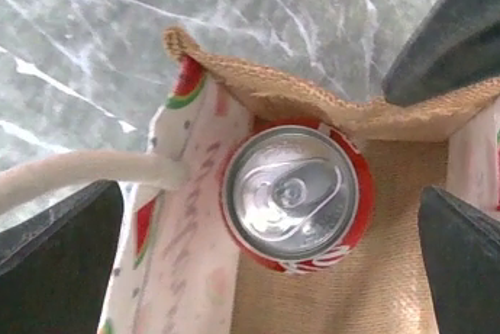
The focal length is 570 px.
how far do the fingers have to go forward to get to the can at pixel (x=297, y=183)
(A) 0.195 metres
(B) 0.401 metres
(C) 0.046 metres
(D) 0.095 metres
C
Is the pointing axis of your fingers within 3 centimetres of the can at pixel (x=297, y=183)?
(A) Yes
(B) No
B
